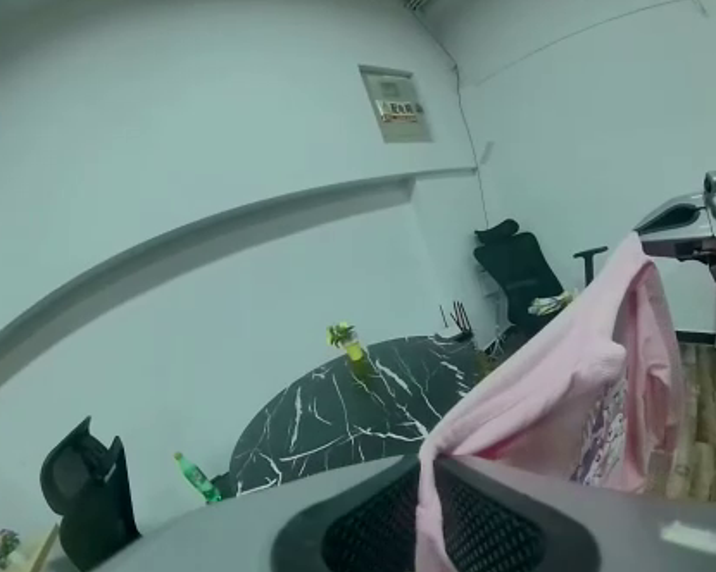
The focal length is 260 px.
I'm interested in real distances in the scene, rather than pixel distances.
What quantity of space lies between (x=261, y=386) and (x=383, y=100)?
1.79m

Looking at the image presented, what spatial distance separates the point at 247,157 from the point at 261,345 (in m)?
0.86

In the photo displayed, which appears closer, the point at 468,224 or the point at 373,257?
the point at 373,257

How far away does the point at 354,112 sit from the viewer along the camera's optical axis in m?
1.40

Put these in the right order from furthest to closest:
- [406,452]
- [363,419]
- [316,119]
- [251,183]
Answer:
[316,119] → [251,183] → [363,419] → [406,452]

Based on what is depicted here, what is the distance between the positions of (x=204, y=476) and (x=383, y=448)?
0.81m

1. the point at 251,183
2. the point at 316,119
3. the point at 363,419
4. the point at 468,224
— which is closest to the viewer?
the point at 363,419

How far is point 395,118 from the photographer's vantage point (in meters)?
1.55

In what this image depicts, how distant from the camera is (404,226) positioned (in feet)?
5.59

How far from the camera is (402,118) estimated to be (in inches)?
62.03

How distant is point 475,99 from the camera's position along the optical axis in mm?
1710

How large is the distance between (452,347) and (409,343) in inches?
8.31

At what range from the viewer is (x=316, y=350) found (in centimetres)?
138.0

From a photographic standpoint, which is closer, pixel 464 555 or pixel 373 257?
pixel 464 555

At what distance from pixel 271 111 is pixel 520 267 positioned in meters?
1.72

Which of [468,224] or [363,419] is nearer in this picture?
[363,419]

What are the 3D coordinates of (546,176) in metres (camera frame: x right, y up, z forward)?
(1.243, 0.819, 1.469)

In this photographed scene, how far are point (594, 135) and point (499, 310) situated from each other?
147.5 cm

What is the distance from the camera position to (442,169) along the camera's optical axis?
5.533 ft

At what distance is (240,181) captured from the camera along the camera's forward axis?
1125mm

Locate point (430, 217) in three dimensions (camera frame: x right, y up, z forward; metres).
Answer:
(0.467, 0.465, 1.687)

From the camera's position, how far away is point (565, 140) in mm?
1293

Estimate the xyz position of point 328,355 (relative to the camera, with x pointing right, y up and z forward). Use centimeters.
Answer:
(-16.8, -37.7, 140.7)
